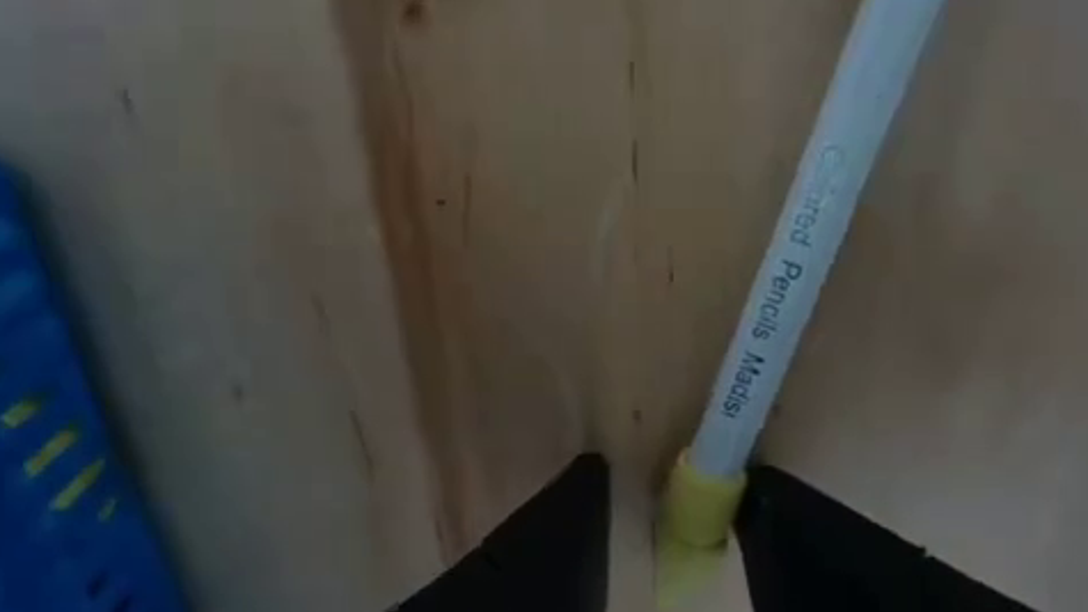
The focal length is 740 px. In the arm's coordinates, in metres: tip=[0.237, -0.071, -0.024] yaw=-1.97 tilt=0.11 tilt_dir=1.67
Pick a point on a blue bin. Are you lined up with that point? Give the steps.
Blue bin: at (19, 535)
Where the gripper would land: (691, 500)
Error right in the picture ≈ -0.081 m
Error up in the picture ≈ 0.008 m (as if seen from straight overhead; perspective puts the point's pixel below the landing spot)
Picture right, in the arm's axes = (cos(yaw), sin(yaw)) = (cos(-1.97), sin(-1.97)) = (-0.389, -0.921)
Picture up, in the arm's axes = (-sin(yaw), cos(yaw)) = (0.921, -0.389)
Move = error right * picture right + error up * picture up = -0.081 * (-0.389, -0.921) + 0.008 * (0.921, -0.389) = (0.039, 0.071) m
Goal = tip + move = (0.237, -0.071) + (0.039, 0.071) = (0.276, 0.000) m
Length of the move = sqrt(0.039^2 + 0.071^2) = 0.081 m
Lined up (within 0.02 m)? 0.081 >= 0.02, so no
